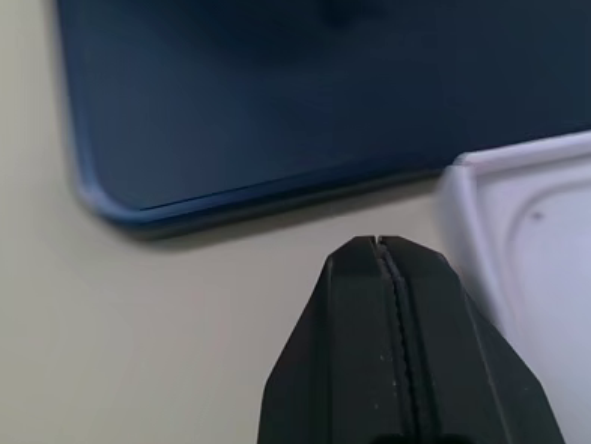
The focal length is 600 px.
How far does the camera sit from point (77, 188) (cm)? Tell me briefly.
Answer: Point (77, 188) sits 12.7cm from the camera.
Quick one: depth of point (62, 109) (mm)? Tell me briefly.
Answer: Point (62, 109) sits 136mm from the camera.
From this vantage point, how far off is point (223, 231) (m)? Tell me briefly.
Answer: The depth of point (223, 231) is 0.127m.
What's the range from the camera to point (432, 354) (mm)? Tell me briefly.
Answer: Relative to the camera, point (432, 354) sits at a depth of 64mm.
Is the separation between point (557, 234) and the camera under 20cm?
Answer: yes
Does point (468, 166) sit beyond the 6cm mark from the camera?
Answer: yes
